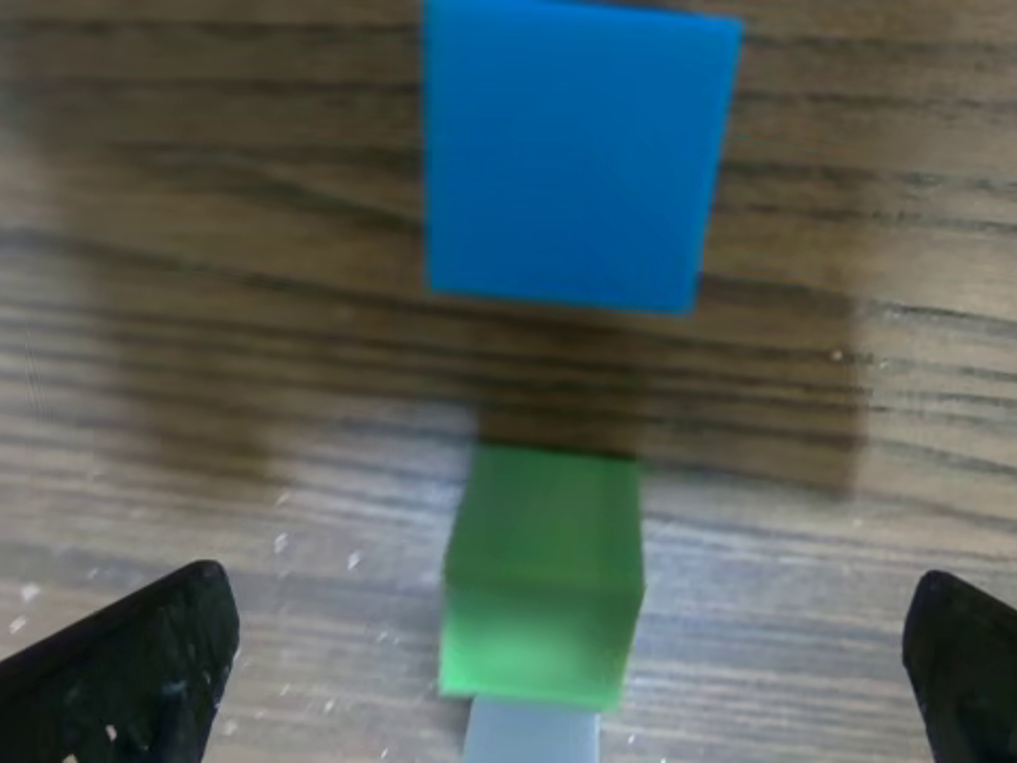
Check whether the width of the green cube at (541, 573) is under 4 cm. yes
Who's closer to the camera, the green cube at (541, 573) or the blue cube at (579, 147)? Weighing the green cube at (541, 573) against the blue cube at (579, 147) for camera distance, the nearer is the blue cube.
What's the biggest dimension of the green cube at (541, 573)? The actual length of the green cube at (541, 573) is close to 3.5 cm.
